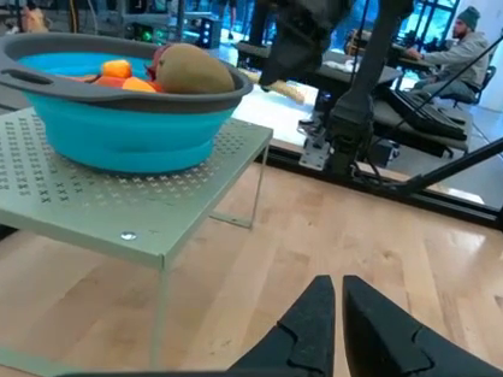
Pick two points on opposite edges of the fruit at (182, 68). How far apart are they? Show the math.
Actual size ≈ 6.0 cm
Edge pixels: (157, 68), (226, 68)
Size in pixels = 226 - 157 = 69 px
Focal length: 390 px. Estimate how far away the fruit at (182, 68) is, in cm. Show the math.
Distance = focal length · actual size / size in pixels = 390 · 6.0 / 69 = 33.9 cm
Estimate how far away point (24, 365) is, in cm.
31.8
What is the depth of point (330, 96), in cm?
119.6
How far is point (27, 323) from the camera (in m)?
0.353
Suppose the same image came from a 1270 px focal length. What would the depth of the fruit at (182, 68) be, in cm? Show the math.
Distance = focal length · actual size / size in pixels = 1270 · 6.0 / 69 = 110.4 cm
